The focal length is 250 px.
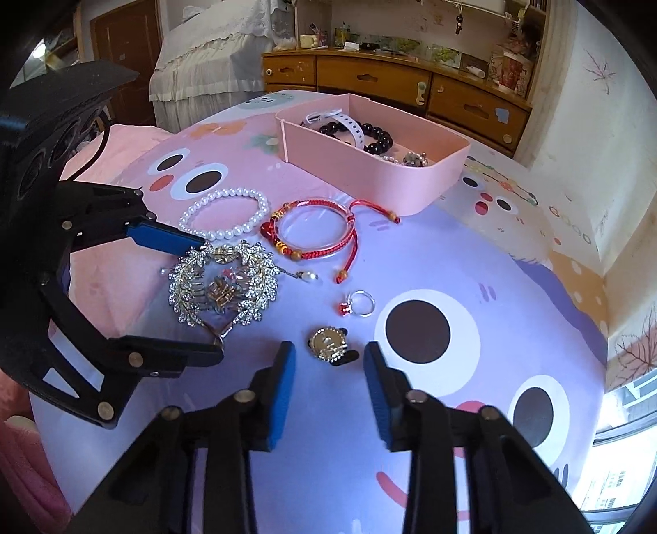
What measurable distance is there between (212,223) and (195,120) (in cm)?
169.8

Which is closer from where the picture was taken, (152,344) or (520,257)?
(152,344)

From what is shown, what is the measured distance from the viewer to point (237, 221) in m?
0.188

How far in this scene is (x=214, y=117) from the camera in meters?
0.359

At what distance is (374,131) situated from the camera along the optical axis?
26.4 cm

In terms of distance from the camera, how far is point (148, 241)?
0.132 meters

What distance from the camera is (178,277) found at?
0.142 metres

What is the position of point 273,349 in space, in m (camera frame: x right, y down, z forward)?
(-0.031, 0.036, 0.131)

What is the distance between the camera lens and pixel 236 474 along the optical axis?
0.145 feet

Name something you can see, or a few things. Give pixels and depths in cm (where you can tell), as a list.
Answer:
- bed (214, 54)
- small gold brooch (329, 344): 12.9 cm
- wooden dresser (394, 82): 65.7 cm
- table (472, 263): 16.5 cm

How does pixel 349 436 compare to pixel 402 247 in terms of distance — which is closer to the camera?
pixel 349 436

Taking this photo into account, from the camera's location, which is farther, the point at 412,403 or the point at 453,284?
the point at 453,284

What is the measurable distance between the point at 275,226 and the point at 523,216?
24.9 centimetres

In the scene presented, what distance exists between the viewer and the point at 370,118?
0.265 metres

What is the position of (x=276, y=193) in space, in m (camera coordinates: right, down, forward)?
(-0.046, -0.079, 0.208)

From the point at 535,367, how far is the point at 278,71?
52.79 inches

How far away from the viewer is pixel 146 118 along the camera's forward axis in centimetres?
204.8

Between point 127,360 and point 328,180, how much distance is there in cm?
20.2
